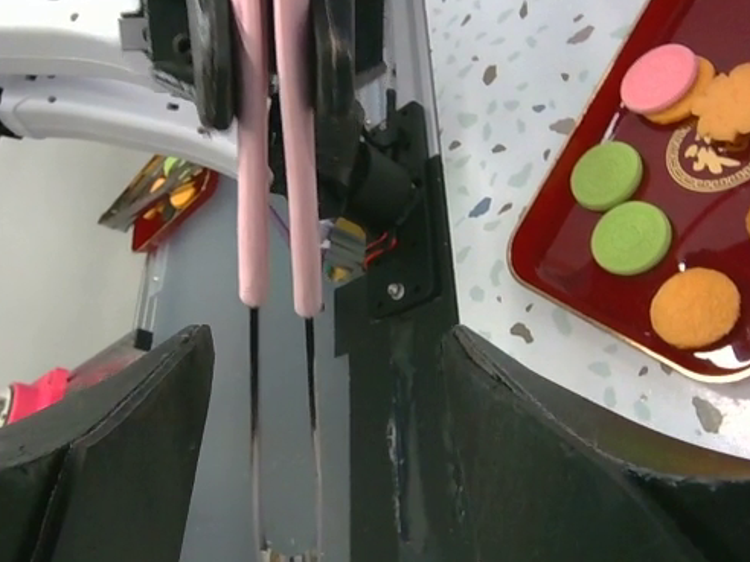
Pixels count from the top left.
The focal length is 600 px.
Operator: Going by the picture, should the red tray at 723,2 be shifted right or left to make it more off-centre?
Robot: Right
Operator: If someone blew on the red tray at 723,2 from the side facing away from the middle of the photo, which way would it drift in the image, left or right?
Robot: Left
